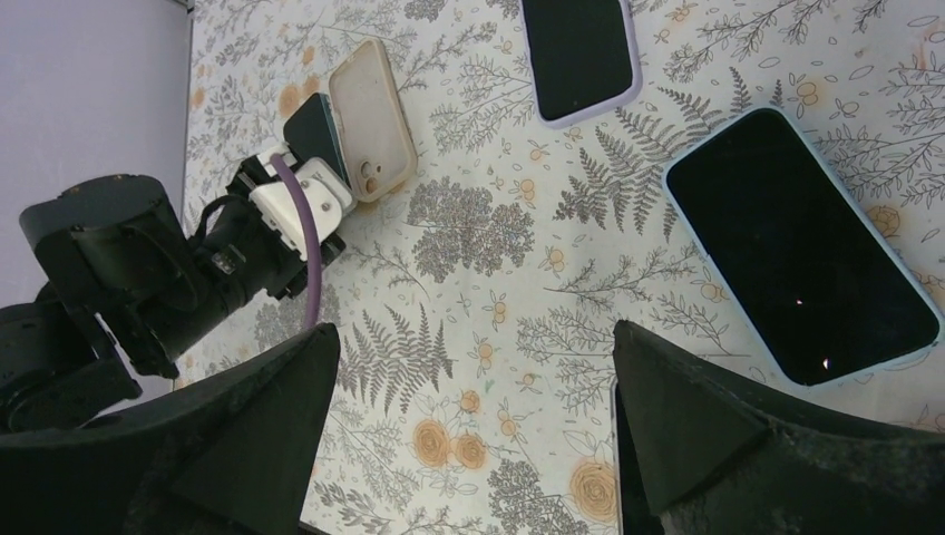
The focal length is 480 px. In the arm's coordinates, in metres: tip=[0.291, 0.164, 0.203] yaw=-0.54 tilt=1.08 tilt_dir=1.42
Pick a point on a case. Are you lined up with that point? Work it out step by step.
Case: at (919, 353)
Spot straight below the gripper: (653, 321)
Offset right in the image ≈ 0.128 m
Offset up in the image ≈ -0.014 m
Image right, in the arm's axes = (cos(yaw), sin(yaw)) = (cos(-0.54), sin(-0.54)) = (0.858, -0.514)
Image up, in the arm's axes = (-sin(yaw), cos(yaw)) = (0.514, 0.858)
Move = offset right × image right + offset up × image up = 0.128 × (0.858, -0.514) + (-0.014) × (0.514, 0.858) = (0.103, -0.078) m
New position = tip + move = (0.291, 0.164) + (0.103, -0.078) = (0.394, 0.086) m
Length of the move = √(0.103² + (-0.078)²) = 0.129 m
Lined up (within 0.02 m)? 0.129 ≥ 0.02, so no
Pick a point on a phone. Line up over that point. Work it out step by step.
Phone: at (841, 314)
Spot straight below the gripper: (653, 321)
Offset right in the image ≈ 0.099 m
Offset up in the image ≈ 0.004 m
Image right, in the arm's axes = (cos(yaw), sin(yaw)) = (cos(-0.54), sin(-0.54)) = (0.858, -0.514)
Image up, in the arm's axes = (-sin(yaw), cos(yaw)) = (0.514, 0.858)
Move = offset right × image right + offset up × image up = 0.099 × (0.858, -0.514) + 0.004 × (0.514, 0.858) = (0.087, -0.047) m
New position = tip + move = (0.291, 0.164) + (0.087, -0.047) = (0.378, 0.117) m
Length of the move = √(0.087² + (-0.047)²) = 0.099 m
Lined up before moving (within 0.02 m)? 0.099 ≥ 0.02, so no
